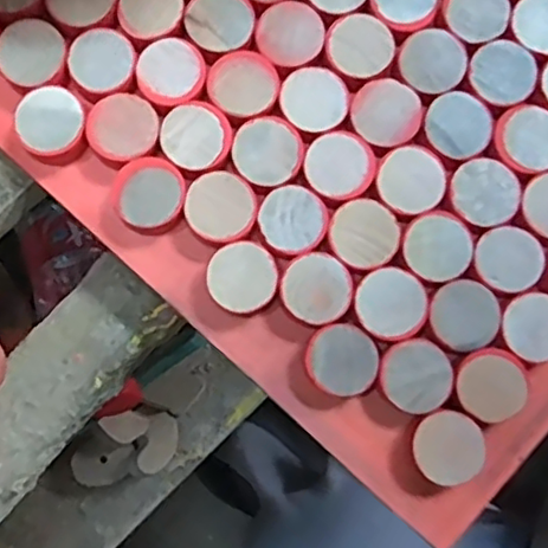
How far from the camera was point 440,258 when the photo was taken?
8.61 inches

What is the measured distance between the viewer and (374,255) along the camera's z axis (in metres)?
0.218

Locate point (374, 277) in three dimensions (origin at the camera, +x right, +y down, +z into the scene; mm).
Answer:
(31, 1, 216)

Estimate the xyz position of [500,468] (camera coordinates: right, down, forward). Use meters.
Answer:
(0.071, 0.061, 0.223)

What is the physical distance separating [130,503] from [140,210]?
0.354 meters

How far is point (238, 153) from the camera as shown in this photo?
219 millimetres

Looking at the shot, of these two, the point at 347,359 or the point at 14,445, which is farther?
the point at 14,445

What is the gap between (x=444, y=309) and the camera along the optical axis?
0.709 ft

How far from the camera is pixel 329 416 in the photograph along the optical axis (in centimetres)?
22.1

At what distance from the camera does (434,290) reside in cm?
21.7

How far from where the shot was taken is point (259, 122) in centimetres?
22.1

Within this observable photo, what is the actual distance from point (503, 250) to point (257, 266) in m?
0.077

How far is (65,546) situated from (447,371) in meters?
0.390

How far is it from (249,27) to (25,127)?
0.253 ft

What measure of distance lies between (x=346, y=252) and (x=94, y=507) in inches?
14.75

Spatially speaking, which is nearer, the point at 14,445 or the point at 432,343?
the point at 432,343

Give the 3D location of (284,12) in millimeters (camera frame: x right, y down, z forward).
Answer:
(3, -84, 226)

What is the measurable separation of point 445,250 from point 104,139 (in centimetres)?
11.2

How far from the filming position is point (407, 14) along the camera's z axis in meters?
0.228

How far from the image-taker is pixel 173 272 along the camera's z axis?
22.3 centimetres
